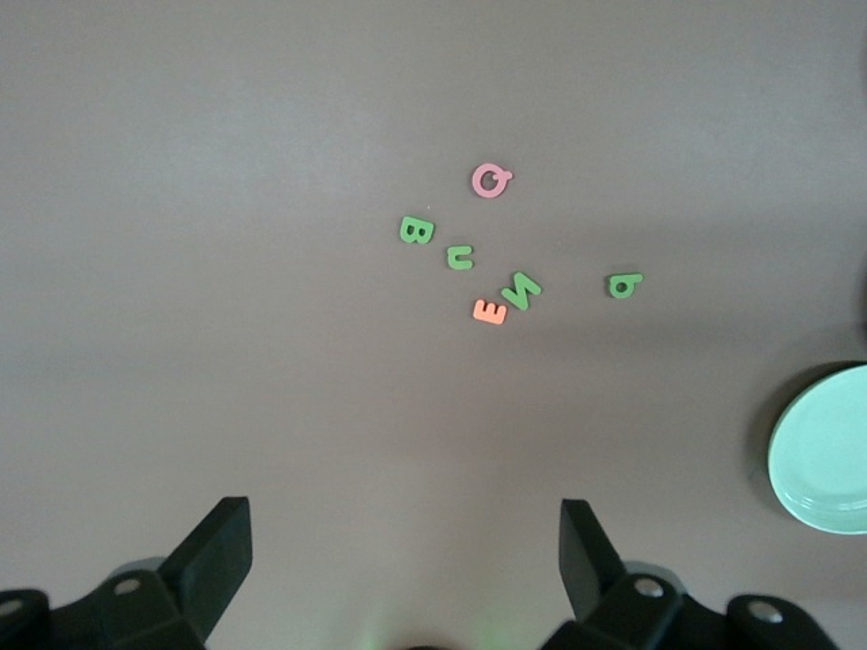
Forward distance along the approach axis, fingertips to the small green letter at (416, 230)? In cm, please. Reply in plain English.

About 37.7 centimeters.

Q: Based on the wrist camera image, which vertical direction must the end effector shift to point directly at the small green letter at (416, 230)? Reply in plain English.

Up, in the image.

